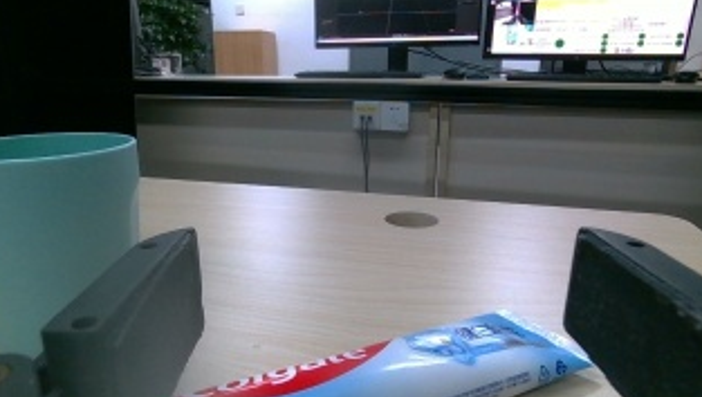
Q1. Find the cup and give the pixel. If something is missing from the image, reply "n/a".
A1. (37, 247)

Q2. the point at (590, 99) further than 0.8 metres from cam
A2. yes

